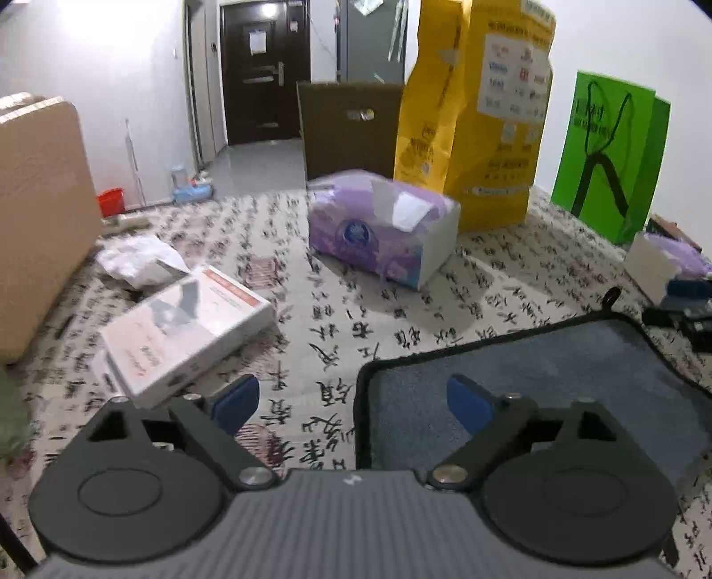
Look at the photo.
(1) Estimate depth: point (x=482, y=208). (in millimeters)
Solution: 386 mm
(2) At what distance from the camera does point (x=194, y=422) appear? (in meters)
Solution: 0.077 m
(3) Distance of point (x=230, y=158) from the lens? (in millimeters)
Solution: 3508 mm
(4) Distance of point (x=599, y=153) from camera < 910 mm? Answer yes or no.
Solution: Yes
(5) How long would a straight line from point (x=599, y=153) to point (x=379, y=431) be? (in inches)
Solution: 21.8 in
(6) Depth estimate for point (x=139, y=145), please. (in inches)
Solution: 78.2 in
